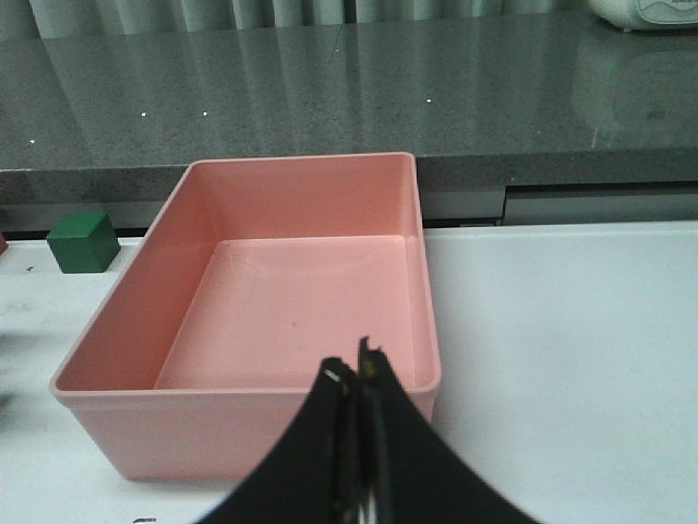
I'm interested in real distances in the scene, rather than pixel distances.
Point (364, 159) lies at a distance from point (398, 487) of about 510 mm.
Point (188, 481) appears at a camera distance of 387 mm.
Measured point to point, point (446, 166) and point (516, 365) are 231 mm apart.
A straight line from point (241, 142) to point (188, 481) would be 388 mm long.
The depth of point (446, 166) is 586 mm.
